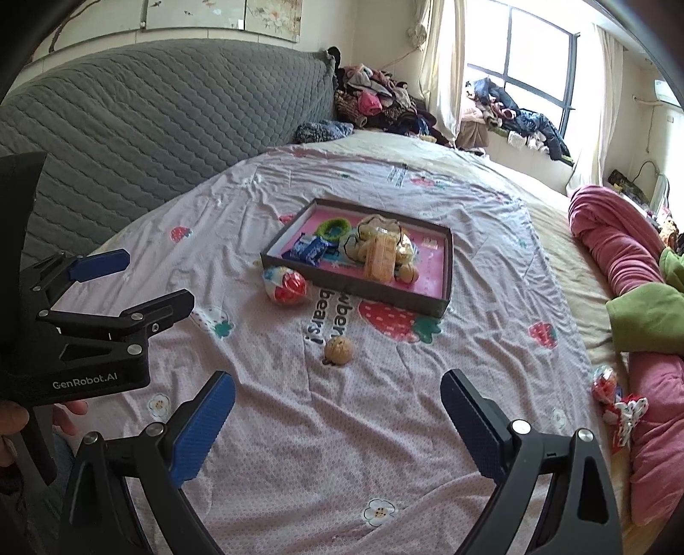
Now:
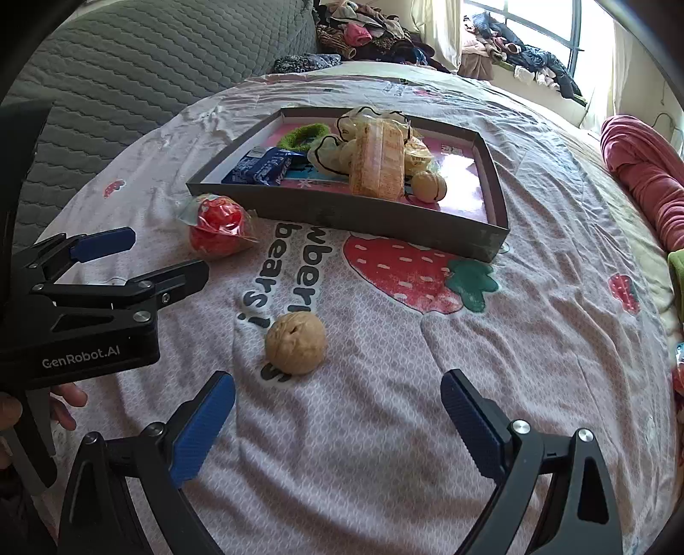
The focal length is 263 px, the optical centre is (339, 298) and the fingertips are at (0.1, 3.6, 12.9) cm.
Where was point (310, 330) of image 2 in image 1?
[347, 343]
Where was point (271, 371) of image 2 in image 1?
[326, 362]
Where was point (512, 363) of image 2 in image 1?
[443, 367]
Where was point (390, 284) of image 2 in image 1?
[382, 327]
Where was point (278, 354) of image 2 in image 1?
[333, 352]
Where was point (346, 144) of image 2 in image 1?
[363, 244]
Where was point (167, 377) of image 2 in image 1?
[265, 365]
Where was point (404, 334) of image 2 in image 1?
[388, 350]
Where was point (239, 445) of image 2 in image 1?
[310, 394]
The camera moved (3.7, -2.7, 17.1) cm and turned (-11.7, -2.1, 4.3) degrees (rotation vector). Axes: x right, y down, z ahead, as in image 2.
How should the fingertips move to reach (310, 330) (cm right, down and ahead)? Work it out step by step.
Same point in image 1: (347, 343)
Lens distortion: small
Corrected for the turn = (347, 343) rotated by (11.7, 2.1, -4.3) degrees = (358, 288)
Disparity in x = 358 - 310 = 48 px
Pixels from centre = 358 - 339 = 19 px
Depth = (focal length * move right - pixels from centre * move ahead) / disparity = (263 * 3.7 - 19 * 17.1) / 48 = (973.1 - 324.9) / 48 = 648.2 / 48 = 13.5 cm
Right of the camera = (x - centre x) * depth / focal length = (310 - 339) * 13.5 / 263 = -1.5 cm
Down from the camera = (y - centre y) * depth / focal length = (330 - 298) * 13.5 / 263 = 1.6 cm
From the fingertips = (right, down, depth) - fingertips = (-1.5, 1.6, 13.5) - (0.1, 3.6, 12.9) = (-1.6, -2.0, 0.6) cm
Is that point where the fingertips would close? maybe
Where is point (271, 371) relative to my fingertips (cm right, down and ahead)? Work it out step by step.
Same point in image 1: (326, 362)
Lens distortion: small
Corrected for the turn = (326, 362) rotated by (11.7, 2.1, -4.3) degrees = (339, 307)
Disparity in x = 339 - 271 = 68 px
Pixels from centre = 339 - 339 = 0 px
Depth = (focal length * move right - pixels from centre * move ahead) / disparity = (263 * 3.7 - 0 * 17.1) / 68 = (973.1 - 0) / 68 = 973.1 / 68 = 14.3 cm
Right of the camera ≈ -3.9 cm
Down from the camera ≈ 4.1 cm
From the fingertips = (right, down, depth) - fingertips = (-3.9, 4.1, 14.3) - (0.1, 3.6, 12.9) = (-4.0, 0.5, 1.4) cm
Is that point where the fingertips would close? maybe
